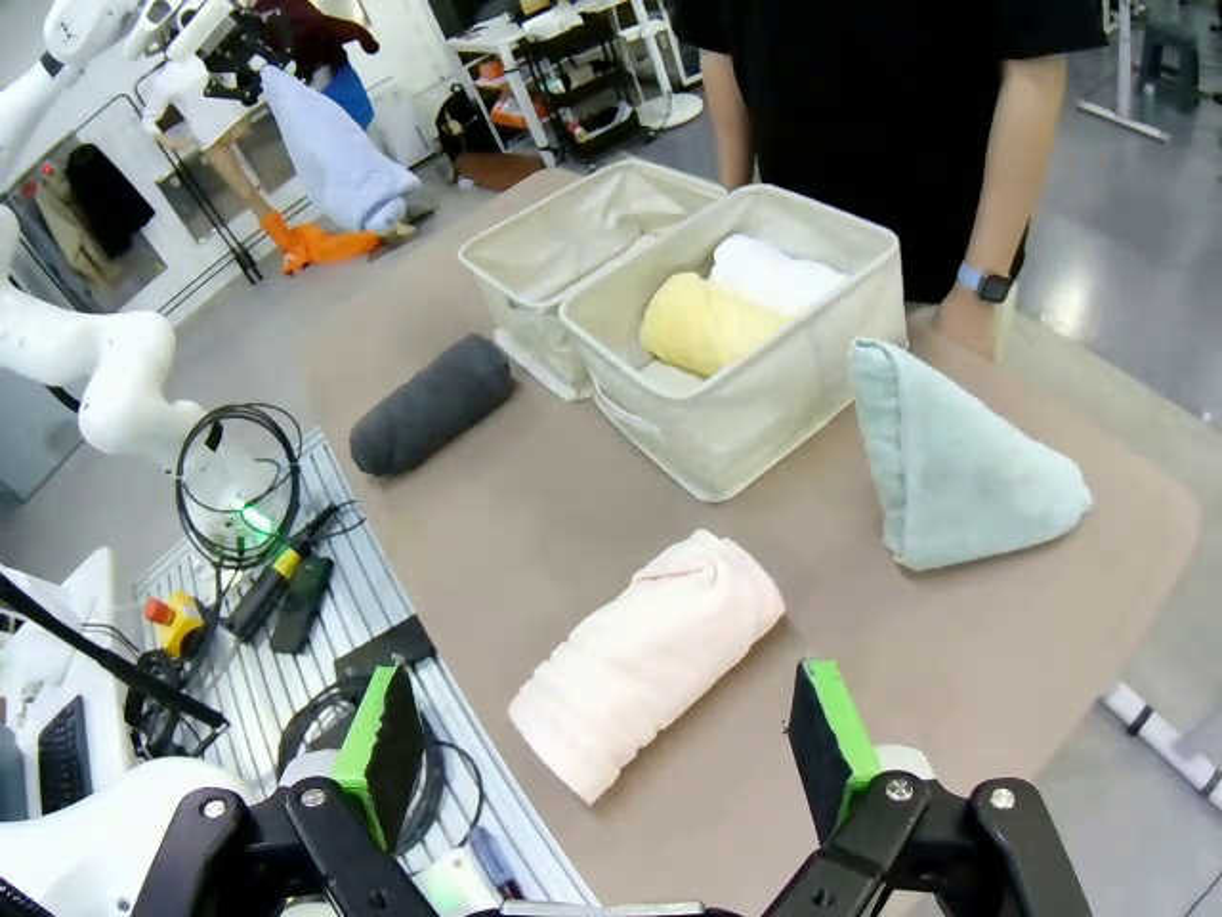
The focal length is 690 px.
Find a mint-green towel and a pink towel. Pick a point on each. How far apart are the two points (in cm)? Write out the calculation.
Mint-green towel: at (957, 461), depth ≈ 44.6 cm
Pink towel: at (646, 660), depth ≈ 47.2 cm
Offset in the image plane ≈ 25.9 cm
Depth offset = 47.2 − 44.6 = 2.6 cm
Distance = √(offset in the image plane² + depth offset²) = √(25.9² + 2.6²) = 26.0 cm
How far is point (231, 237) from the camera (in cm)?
367.3
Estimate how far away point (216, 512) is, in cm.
93.5
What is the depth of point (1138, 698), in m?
1.029
